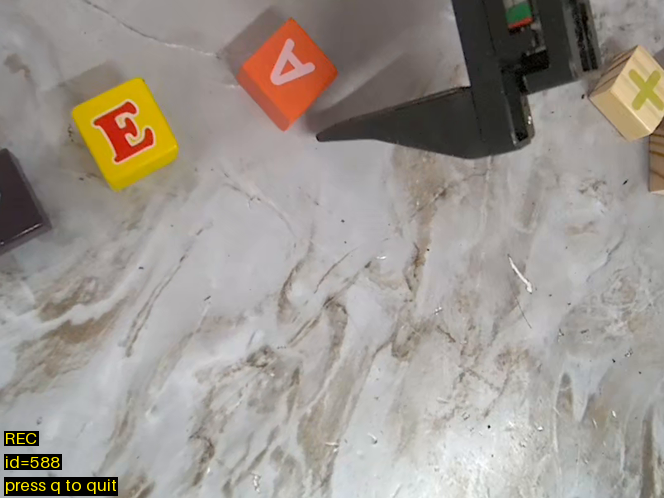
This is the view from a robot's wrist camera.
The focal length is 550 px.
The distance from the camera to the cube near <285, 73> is 22 cm.
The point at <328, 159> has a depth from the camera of 24 cm.
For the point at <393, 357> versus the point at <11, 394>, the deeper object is the point at <393, 357>.
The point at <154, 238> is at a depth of 21 cm.
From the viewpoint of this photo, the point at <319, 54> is 22 cm away.
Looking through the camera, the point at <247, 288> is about 22 cm away.
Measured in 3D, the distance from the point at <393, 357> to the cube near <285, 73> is 12 cm.
